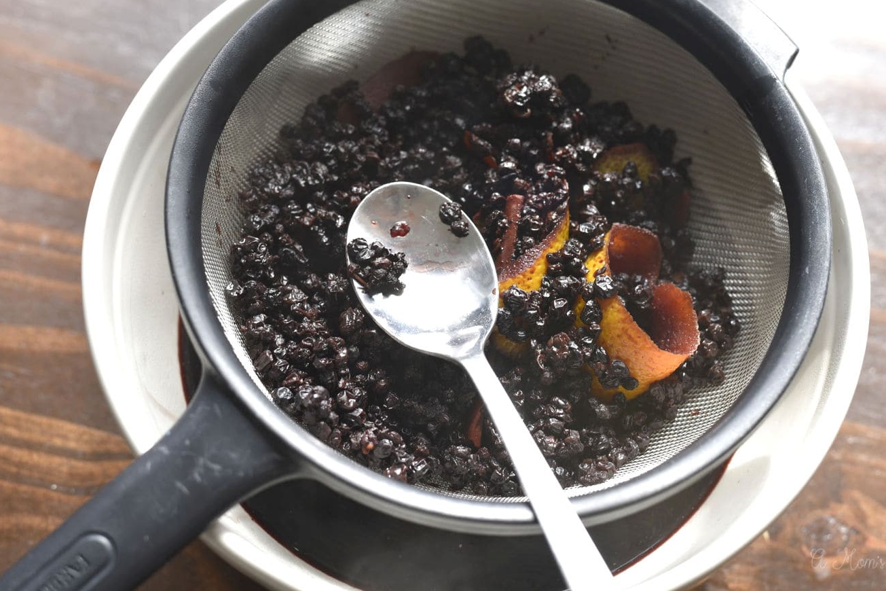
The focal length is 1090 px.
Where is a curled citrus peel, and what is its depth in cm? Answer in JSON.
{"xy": [663, 313], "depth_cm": 34.6}
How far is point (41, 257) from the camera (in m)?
0.379
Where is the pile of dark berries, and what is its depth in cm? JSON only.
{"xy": [476, 168], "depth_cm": 36.6}
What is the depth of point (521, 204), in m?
0.350
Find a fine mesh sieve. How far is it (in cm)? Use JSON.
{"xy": [555, 47], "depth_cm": 38.5}
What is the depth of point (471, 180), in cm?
36.3
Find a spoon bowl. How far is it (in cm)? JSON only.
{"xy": [431, 274], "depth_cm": 34.7}
